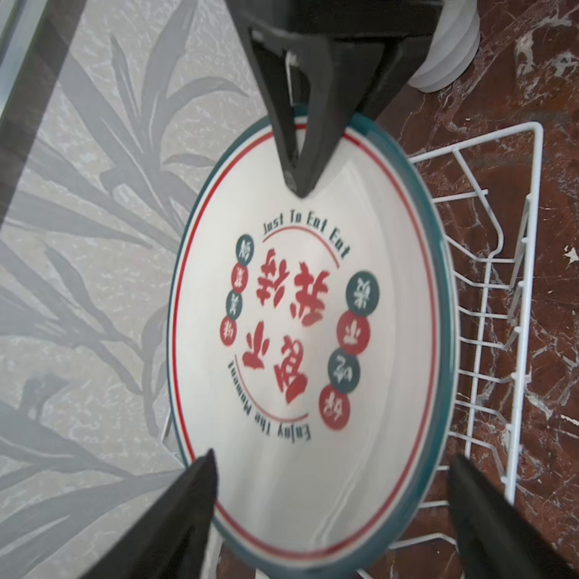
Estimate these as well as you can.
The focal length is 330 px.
How big is the sideways gap from the hand to the dish rack located at column 499, row 292, and which way? (in metres)
Around 0.163 m to the right.

After going 0.45 m forward, am I still short of the dish rack located at column 499, row 292? Yes or no?
no

